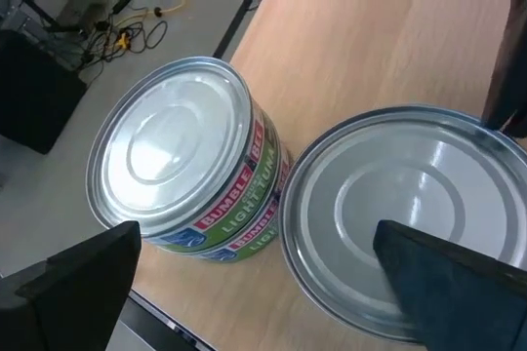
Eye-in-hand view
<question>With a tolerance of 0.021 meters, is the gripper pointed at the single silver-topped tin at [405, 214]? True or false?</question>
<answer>false</answer>
